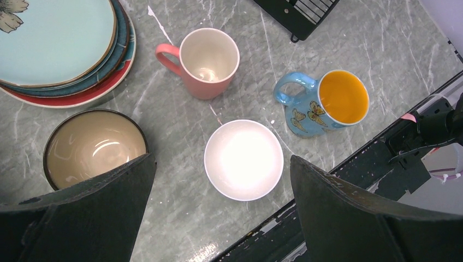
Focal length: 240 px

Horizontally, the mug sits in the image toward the right.
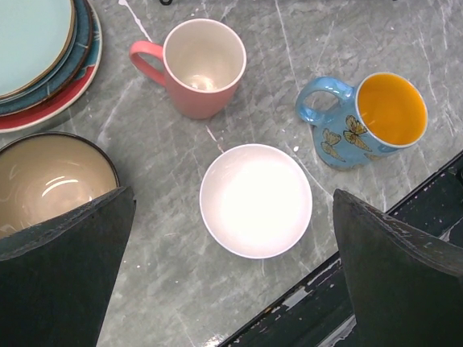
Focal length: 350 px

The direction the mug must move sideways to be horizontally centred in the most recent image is left.
